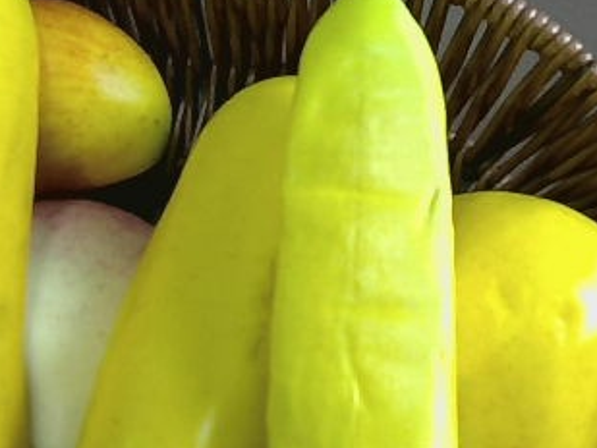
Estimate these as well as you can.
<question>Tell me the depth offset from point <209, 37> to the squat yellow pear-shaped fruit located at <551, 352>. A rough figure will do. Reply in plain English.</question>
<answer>Looks like -7 centimeters.</answer>
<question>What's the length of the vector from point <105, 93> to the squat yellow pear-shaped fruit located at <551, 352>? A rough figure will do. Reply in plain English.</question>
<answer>The distance is about 12 centimeters.</answer>
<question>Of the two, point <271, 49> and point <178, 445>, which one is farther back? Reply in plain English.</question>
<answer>I think point <271, 49>.</answer>
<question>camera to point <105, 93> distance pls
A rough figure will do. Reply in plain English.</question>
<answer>It's about 22 centimeters away.</answer>
